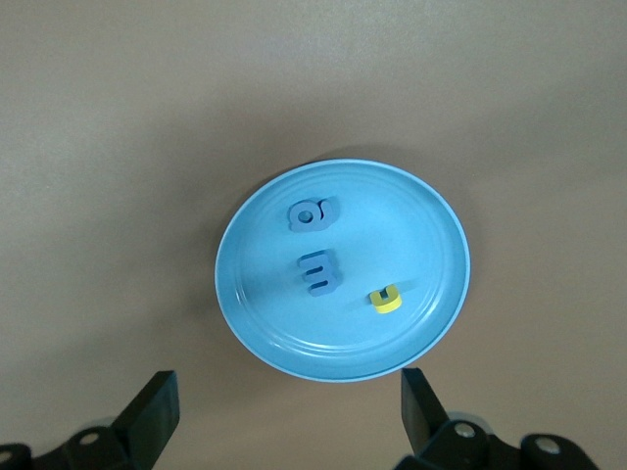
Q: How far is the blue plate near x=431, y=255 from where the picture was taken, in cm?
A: 30.8 cm.
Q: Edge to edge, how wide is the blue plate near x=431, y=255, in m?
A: 0.196 m.
